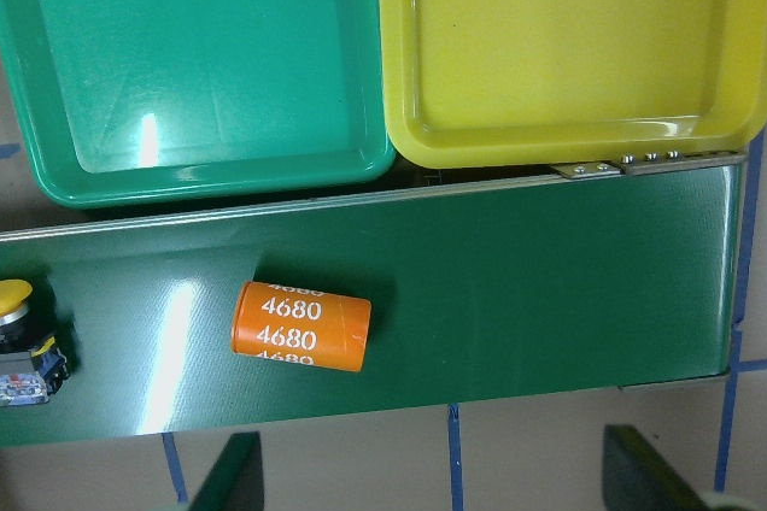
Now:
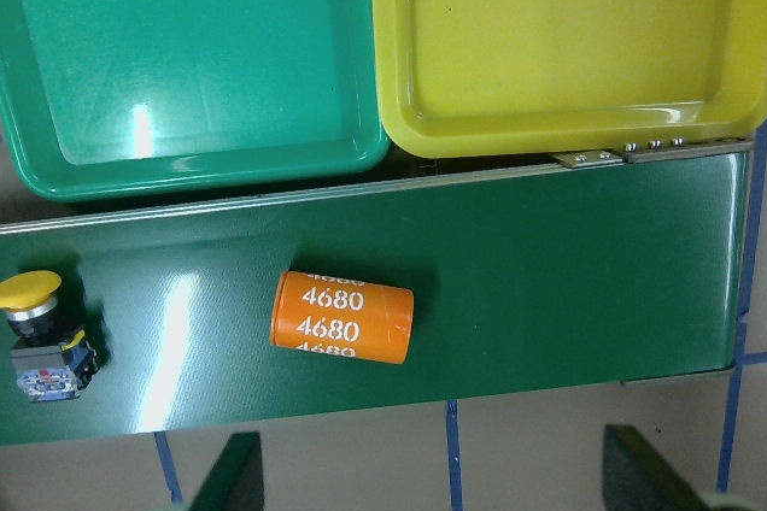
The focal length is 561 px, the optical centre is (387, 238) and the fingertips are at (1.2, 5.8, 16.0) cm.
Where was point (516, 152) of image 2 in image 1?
[518, 163]
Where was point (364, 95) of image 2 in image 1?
[371, 107]
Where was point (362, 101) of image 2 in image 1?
[368, 113]
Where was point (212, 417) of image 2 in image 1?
[201, 420]
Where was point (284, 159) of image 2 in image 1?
[291, 169]
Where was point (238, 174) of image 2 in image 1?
[243, 183]
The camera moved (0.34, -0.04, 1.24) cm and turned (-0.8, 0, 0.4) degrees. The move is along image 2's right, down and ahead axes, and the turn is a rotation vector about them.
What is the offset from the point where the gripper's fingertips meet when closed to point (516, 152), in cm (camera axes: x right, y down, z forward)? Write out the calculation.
Same point in image 1: (518, 163)
Lens distortion: small
With the camera's turn undone = (518, 163) rotated by (0.8, 0, -0.4) degrees = (518, 154)
Parallax in x = 518 - 516 = 2 px, too small to triangulate
Depth by eye ≈ 37.0 cm
Right of the camera = (x - centre x) * depth / focal length = (516 - 387) * 37.0 / 561 = 8.5 cm
Down from the camera = (y - centre y) * depth / focal length = (152 - 238) * 37.0 / 561 = -5.7 cm
From the fingertips = (right, down, depth) - fingertips = (8.5, -5.7, 37.0) - (1.2, 5.8, 16.0) = (7.3, -11.5, 21.0) cm
Is that point where the fingertips would close? no
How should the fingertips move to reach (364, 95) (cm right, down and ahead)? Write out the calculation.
Same point in image 1: (371, 107)
Lens distortion: small
With the camera's turn undone = (371, 107) rotated by (0.8, 0, -0.4) degrees = (370, 99)
Parallax in x = 370 - 364 = 6 px, too small to triangulate
Depth by eye ≈ 37.5 cm
Right of the camera = (x - centre x) * depth / focal length = (364 - 387) * 37.5 / 561 = -1.5 cm
Down from the camera = (y - centre y) * depth / focal length = (95 - 238) * 37.5 / 561 = -9.6 cm
From the fingertips = (right, down, depth) - fingertips = (-1.5, -9.6, 37.5) - (1.2, 5.8, 16.0) = (-2.7, -15.4, 21.5) cm
Is that point where the fingertips would close? no
